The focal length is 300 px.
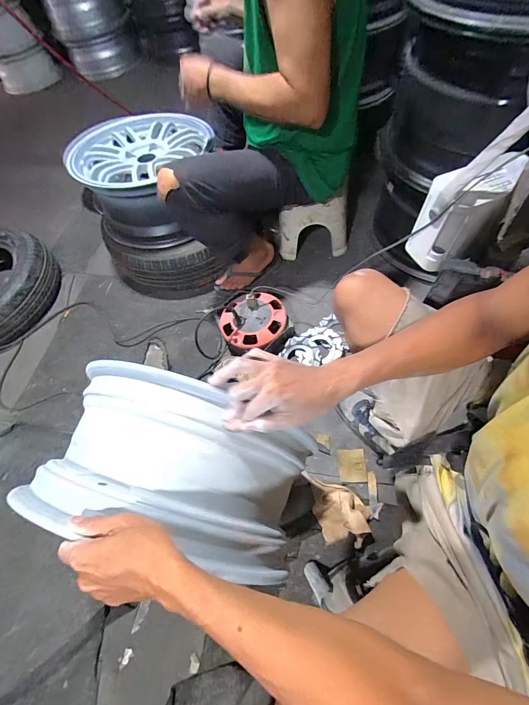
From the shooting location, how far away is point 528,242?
54.5 cm

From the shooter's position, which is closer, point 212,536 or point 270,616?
point 270,616

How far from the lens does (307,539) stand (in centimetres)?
67.1

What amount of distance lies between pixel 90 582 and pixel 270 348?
67.8 centimetres

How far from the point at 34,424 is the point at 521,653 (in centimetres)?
112.7

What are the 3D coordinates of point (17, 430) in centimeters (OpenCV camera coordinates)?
(-71.3, 23.0, 91.1)

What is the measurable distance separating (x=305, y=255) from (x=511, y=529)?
0.95m

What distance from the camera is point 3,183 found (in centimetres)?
144.4

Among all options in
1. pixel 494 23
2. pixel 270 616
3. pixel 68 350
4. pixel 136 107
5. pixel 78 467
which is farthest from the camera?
pixel 136 107

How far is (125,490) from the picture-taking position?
1.260ft

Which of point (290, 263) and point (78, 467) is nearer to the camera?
point (78, 467)

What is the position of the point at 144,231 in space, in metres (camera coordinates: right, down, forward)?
(-0.350, -0.354, 0.920)

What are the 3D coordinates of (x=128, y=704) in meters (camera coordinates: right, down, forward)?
(-0.267, 0.697, 0.596)

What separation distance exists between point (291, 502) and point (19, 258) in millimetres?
1136

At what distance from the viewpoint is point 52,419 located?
0.91m

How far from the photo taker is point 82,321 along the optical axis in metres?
1.08

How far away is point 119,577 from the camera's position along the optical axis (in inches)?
11.66

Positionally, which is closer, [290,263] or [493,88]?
[493,88]

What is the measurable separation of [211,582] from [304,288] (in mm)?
866

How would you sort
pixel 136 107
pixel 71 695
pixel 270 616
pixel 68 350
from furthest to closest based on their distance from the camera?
pixel 136 107 → pixel 68 350 → pixel 71 695 → pixel 270 616

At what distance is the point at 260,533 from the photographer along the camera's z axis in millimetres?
423

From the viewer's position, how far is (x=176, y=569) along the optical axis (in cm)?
29.0

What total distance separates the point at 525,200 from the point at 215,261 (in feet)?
2.52
